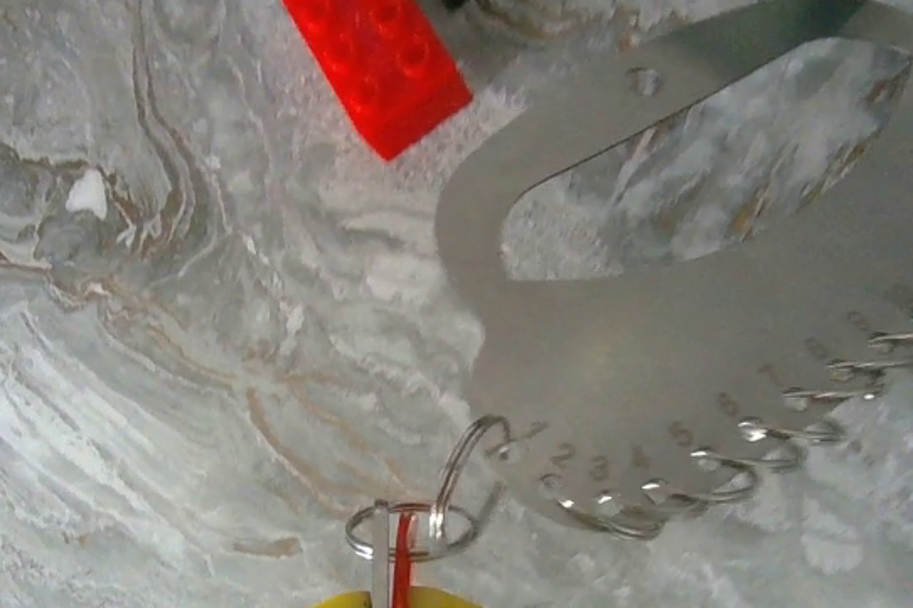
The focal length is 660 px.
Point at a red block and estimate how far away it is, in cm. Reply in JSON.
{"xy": [393, 74], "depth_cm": 17.8}
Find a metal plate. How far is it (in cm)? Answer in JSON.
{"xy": [635, 369], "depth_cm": 16.3}
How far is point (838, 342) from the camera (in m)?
0.145
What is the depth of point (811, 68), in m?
0.156
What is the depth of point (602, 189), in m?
0.173
